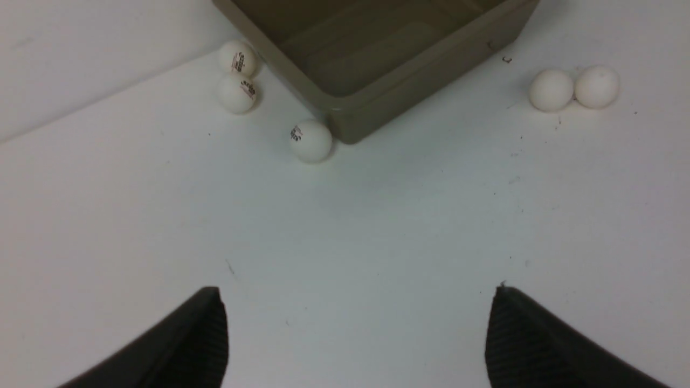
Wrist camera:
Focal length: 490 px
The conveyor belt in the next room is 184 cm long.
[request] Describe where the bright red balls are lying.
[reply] The balls are white rather than red, and they lie on the pale surface near the dark box.
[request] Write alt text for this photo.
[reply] White balls lie on a pale surface around a dark open box, with two dark gripper fingers at the bottom edge.
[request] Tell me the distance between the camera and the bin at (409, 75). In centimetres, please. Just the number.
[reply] 40.1
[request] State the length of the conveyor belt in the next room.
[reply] The conveyor belt in the next room is 184 cm long.
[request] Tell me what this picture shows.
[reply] A gripper's two dark fingers point toward a pale surface where several small white balls sit near an open, dark olive-brown container.
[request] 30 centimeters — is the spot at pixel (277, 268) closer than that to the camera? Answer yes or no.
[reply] no
